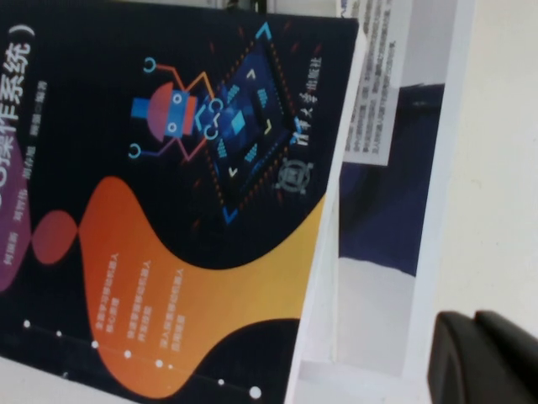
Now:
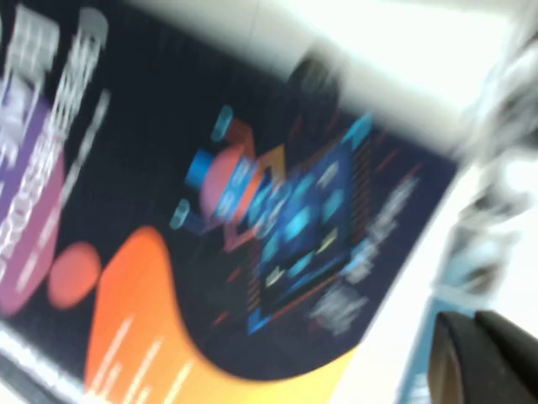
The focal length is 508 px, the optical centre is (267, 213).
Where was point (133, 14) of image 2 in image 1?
out of view
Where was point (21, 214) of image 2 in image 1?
out of view
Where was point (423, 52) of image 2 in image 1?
out of view
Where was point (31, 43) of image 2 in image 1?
out of view
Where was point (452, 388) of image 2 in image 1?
on the gripper
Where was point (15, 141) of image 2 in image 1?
out of view
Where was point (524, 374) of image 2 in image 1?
on the gripper
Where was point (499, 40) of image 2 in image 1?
out of view
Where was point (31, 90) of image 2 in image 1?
out of view
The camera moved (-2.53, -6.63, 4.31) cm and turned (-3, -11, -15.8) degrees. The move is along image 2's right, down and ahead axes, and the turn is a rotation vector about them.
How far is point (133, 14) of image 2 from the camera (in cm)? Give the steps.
In image 1: out of view, so can't triangulate
Depth by eye ≈ 25.8 cm
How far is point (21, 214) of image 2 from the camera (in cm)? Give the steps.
In image 1: out of view, so can't triangulate
Depth by eye ≈ 29.2 cm
